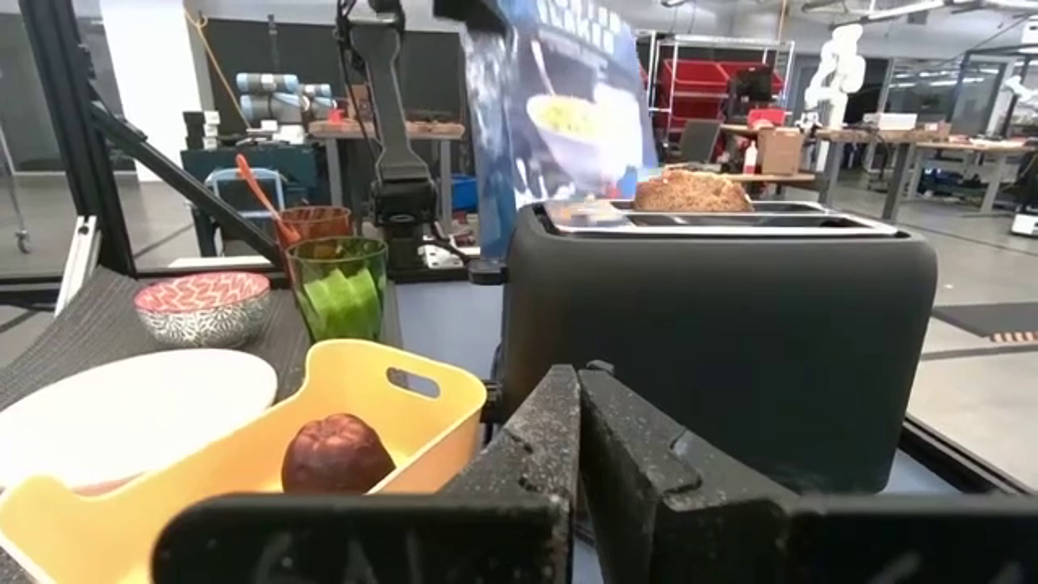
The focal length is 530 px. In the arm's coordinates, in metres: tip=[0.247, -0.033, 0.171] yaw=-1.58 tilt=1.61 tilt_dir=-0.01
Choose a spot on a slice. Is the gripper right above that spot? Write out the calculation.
Slice: pixel (696, 188)
Spot straight below the gripper: below the picture
Gap right in the picture ≈ 0.105 m
Gap up in the picture ≈ 0.251 m
Picture right, in the arm's axes = (cos(yaw), sin(yaw)) = (cos(-1.58), sin(-1.58)) = (-0.009, -1.000)
Picture up, in the arm's axes = (-sin(yaw), cos(yaw)) = (1.000, -0.009)
Move = gap right × picture right + gap up × picture up = 0.105 × (-0.009, -1.000) + 0.251 × (1.000, -0.009) = (0.250, -0.107) m
Goal = tip + move = (0.247, -0.033) + (0.250, -0.107) = (0.497, -0.140) m
Distance to move = √(0.250² + (-0.107)²) = 0.272 m
Lined up (within 0.02 m)? 0.272 ≥ 0.02, so no
